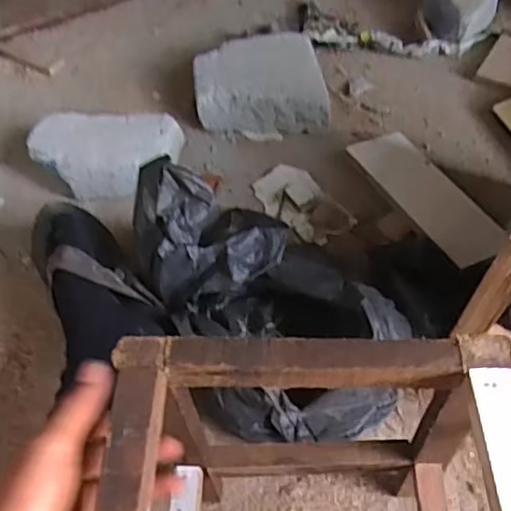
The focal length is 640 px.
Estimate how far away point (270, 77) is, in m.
1.011
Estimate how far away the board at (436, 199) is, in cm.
88.5
